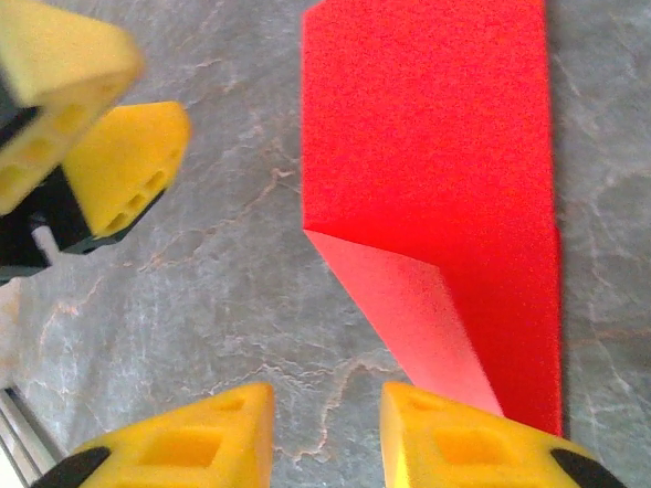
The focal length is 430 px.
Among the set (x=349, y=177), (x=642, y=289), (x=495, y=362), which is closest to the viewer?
(x=642, y=289)

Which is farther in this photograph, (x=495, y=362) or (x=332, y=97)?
(x=332, y=97)

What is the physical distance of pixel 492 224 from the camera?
0.132m

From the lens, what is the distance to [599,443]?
0.113m

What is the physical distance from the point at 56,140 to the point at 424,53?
12.1 centimetres

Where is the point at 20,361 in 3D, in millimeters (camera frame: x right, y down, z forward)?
(-348, 134, 490)

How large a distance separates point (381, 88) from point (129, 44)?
87 millimetres

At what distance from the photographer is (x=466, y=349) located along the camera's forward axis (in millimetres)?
136

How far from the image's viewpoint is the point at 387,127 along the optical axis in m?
0.161

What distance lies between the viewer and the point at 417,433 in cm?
6.9

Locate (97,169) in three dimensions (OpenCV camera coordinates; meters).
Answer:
(-0.095, -0.031, 0.180)

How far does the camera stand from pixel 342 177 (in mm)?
175

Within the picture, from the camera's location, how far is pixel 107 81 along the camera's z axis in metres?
0.121

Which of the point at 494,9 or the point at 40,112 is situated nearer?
the point at 40,112

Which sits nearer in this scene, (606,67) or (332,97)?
(606,67)

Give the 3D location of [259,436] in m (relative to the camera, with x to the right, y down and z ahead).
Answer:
(-0.012, 0.034, 0.076)

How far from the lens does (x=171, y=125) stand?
0.182 metres

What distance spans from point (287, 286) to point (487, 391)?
0.317 ft

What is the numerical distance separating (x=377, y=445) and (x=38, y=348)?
430 millimetres

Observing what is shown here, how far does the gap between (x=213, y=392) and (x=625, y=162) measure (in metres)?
0.209

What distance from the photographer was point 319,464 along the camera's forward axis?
17.8 cm

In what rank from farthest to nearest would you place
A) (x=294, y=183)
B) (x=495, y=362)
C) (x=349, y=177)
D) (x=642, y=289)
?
(x=294, y=183), (x=349, y=177), (x=495, y=362), (x=642, y=289)

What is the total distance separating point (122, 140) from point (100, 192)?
0.078 ft
